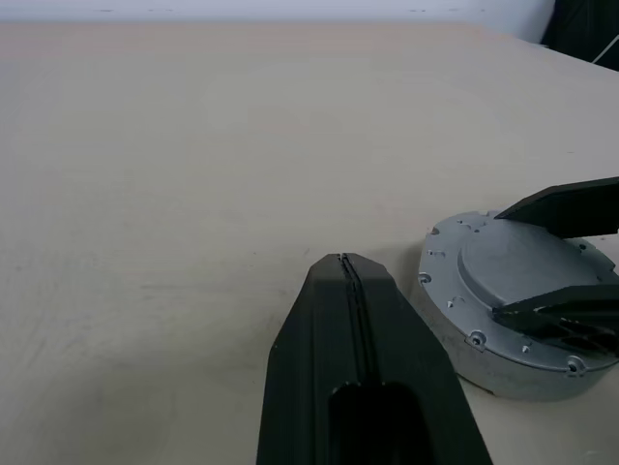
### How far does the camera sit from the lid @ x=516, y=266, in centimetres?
Its depth is about 17.6 centimetres.

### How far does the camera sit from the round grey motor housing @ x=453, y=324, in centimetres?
Its depth is about 16.0 centimetres.

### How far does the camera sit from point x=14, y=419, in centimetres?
Its depth is about 14.7 centimetres.

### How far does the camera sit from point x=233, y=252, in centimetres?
Its depth is about 21.3 centimetres.

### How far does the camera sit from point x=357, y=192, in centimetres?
Its depth is about 25.9 centimetres.

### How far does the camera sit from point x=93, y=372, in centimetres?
Its depth is about 16.1 centimetres.

